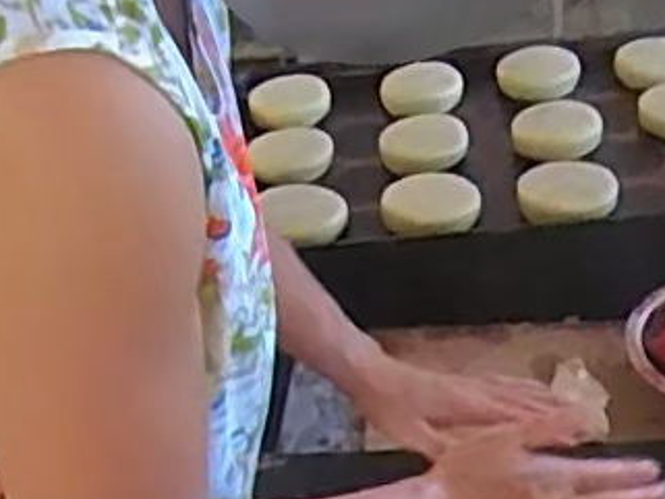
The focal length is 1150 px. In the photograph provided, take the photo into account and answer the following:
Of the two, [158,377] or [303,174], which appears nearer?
[158,377]

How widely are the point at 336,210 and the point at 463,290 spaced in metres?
0.161

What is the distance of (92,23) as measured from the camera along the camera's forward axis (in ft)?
1.573

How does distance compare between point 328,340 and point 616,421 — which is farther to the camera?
point 616,421

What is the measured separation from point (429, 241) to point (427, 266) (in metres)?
0.026

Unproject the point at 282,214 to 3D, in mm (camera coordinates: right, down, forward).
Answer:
(-51, -36, 1188)

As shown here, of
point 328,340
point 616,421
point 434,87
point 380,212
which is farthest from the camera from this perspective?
point 434,87

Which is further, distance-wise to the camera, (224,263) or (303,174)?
(303,174)

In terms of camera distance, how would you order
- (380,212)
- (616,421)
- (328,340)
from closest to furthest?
(328,340), (616,421), (380,212)

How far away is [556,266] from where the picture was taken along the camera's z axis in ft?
3.629

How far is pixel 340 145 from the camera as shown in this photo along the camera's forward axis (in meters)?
1.375

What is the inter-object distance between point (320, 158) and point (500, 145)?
200 millimetres

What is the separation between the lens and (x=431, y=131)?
129.2 cm

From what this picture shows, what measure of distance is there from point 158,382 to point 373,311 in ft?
2.023

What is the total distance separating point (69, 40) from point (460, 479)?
0.392 m

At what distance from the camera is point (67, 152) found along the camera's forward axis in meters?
0.491

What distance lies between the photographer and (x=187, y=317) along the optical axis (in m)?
0.539

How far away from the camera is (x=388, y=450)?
1.023 meters

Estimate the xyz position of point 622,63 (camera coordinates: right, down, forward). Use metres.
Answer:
(0.344, -0.221, 1.370)

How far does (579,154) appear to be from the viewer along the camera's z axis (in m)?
1.240

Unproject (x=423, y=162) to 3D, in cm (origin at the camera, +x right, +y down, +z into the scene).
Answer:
(9.9, -9.4, 125.4)

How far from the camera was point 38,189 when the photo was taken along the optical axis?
0.503 m

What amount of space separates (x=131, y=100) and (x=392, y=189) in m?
0.732
